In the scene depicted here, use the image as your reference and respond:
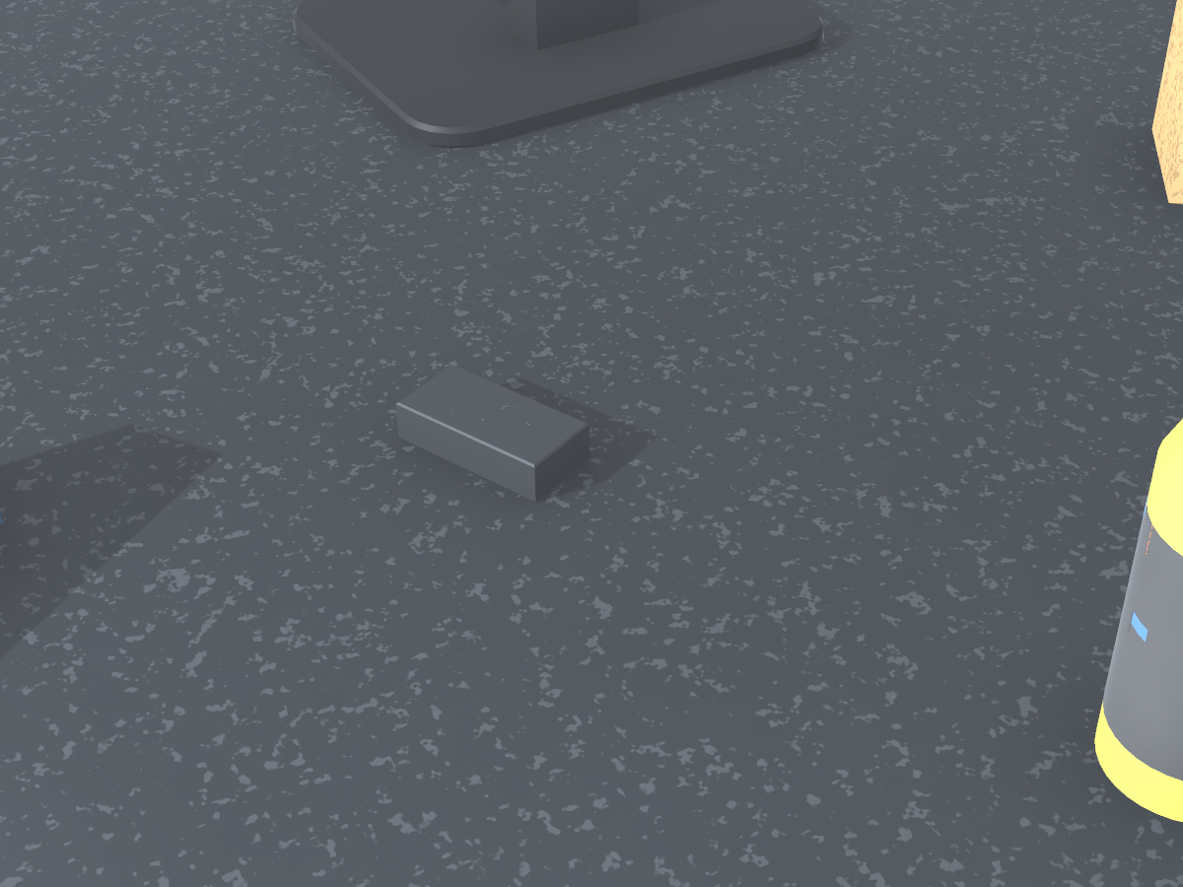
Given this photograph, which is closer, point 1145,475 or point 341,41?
point 1145,475

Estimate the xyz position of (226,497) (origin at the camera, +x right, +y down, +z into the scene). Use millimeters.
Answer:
(-120, 18, 606)

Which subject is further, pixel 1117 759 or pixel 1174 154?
pixel 1174 154

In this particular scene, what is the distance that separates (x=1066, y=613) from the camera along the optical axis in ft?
1.828

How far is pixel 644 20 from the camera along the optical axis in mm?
883

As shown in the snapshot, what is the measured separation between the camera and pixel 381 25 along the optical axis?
88.0 centimetres

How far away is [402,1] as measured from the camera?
902 millimetres

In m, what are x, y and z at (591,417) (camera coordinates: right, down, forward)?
(0.000, -0.009, 0.640)

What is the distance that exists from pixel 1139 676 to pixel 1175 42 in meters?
0.383

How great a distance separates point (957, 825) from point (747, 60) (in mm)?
458

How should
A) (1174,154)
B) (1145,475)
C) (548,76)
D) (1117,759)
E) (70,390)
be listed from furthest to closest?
(548,76)
(1174,154)
(70,390)
(1145,475)
(1117,759)

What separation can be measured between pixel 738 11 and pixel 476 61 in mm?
135

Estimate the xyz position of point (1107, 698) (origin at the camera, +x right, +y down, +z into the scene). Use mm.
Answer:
(140, 69, 499)

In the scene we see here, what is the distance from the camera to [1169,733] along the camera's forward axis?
0.476 m

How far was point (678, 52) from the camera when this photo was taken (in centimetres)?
85.3

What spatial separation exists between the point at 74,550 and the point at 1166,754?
334mm

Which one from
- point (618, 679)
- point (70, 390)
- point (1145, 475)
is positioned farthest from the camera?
point (70, 390)

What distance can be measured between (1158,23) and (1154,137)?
0.128 m

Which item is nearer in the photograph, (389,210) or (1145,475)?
(1145,475)

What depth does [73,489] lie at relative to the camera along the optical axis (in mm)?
610

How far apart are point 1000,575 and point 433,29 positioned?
1.431ft

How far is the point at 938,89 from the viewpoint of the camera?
2.766 feet

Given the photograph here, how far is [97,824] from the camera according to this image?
0.493 meters
